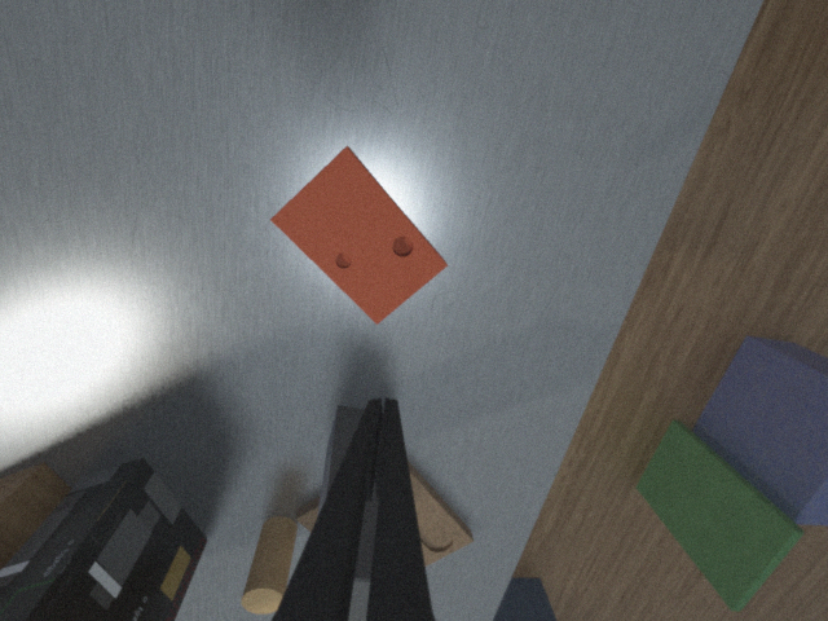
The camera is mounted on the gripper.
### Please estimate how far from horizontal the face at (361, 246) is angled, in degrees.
0 degrees

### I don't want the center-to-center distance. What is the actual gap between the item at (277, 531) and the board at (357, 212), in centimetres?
17.4 centimetres

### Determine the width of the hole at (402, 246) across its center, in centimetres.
1.1 centimetres

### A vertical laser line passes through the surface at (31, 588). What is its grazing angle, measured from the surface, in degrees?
0 degrees

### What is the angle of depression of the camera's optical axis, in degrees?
66 degrees

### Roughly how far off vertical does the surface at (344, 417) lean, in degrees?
0 degrees

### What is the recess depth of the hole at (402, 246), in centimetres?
0.6 centimetres

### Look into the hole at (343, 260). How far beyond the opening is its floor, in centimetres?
0.3 centimetres

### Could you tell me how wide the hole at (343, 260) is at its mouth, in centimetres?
0.8 centimetres

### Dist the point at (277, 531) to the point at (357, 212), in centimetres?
22.9 centimetres

